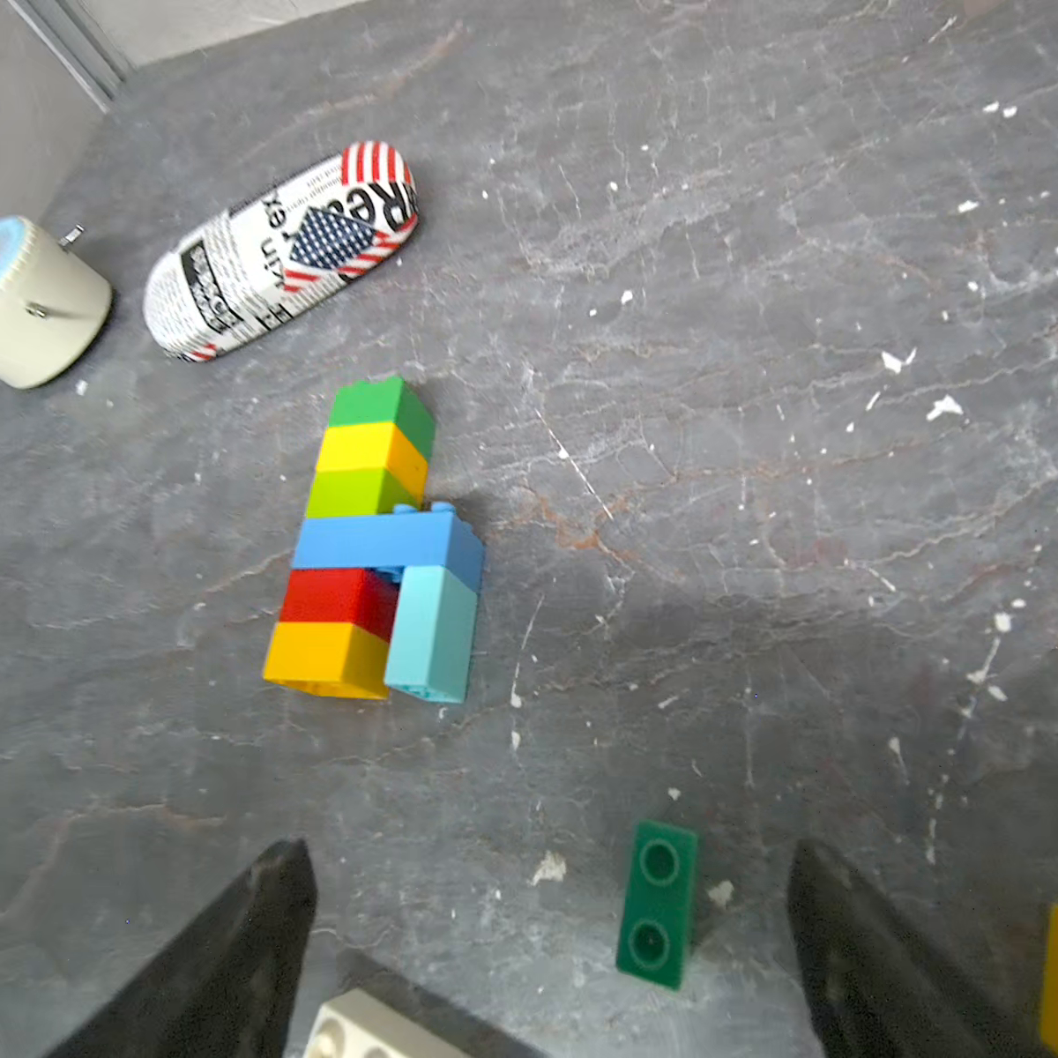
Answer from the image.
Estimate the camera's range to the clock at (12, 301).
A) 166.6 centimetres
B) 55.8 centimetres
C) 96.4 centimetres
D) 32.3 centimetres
D) 32.3 centimetres
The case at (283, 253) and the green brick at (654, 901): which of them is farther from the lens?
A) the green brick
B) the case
B) the case
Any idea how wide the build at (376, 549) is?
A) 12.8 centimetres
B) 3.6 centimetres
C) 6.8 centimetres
C) 6.8 centimetres
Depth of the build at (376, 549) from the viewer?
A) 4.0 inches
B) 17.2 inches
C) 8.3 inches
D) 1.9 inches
C) 8.3 inches
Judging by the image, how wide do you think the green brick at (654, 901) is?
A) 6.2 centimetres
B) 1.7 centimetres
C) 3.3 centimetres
B) 1.7 centimetres
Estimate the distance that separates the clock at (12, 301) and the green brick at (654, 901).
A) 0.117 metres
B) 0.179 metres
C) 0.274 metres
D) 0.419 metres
D) 0.419 metres
